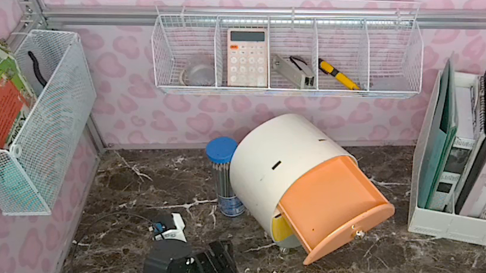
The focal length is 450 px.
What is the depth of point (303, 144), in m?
0.929
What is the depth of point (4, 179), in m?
0.751
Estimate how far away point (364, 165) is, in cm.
119.5
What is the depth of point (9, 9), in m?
0.896
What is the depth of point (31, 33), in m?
0.899
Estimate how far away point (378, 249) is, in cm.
102.4
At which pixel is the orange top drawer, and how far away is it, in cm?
(328, 204), 88.0 cm
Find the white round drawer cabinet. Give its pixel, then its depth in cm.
(270, 153), 93.1 cm
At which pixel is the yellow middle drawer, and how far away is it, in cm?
(281, 229), 88.6 cm
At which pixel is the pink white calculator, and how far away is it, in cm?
(247, 63), 97.3 cm
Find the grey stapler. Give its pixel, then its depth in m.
(300, 78), 0.912 m
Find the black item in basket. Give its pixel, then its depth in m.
(34, 61), 0.899 m
